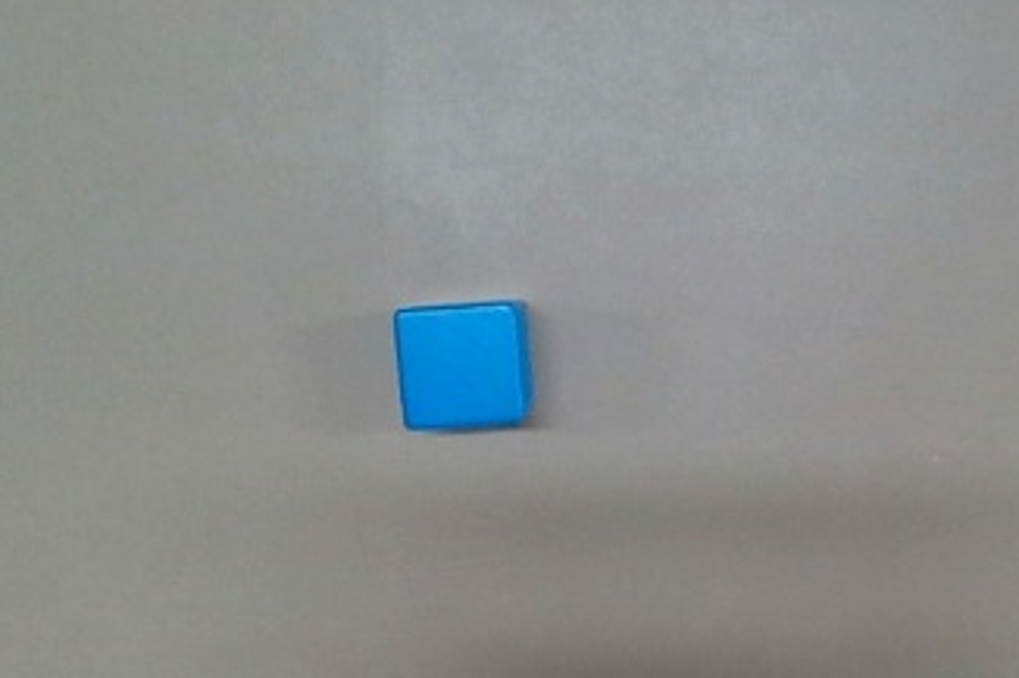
Q: Width across the blue block at (467, 351), please.
A: roughly 5 cm
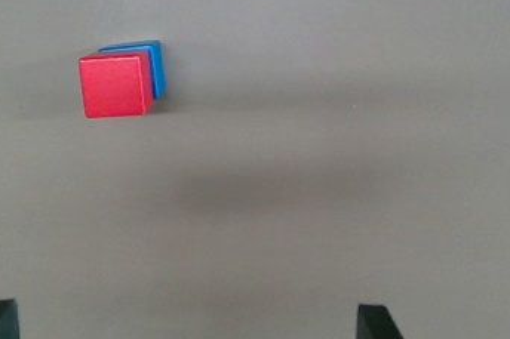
Q: Width across the red block at (116, 79), please.
A: roughly 5 cm
